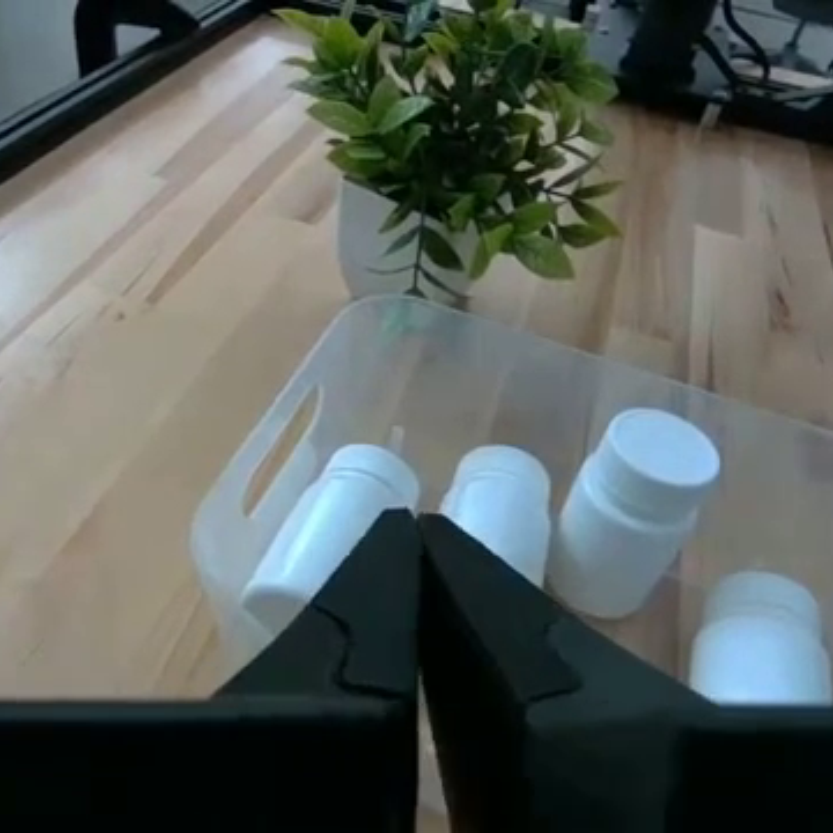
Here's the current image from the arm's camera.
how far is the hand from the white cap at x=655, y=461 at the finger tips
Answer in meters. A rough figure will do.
Approximately 0.16 meters.
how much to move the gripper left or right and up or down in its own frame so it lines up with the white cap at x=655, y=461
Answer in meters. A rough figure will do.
Right 0.09 meters and down 0.04 meters.
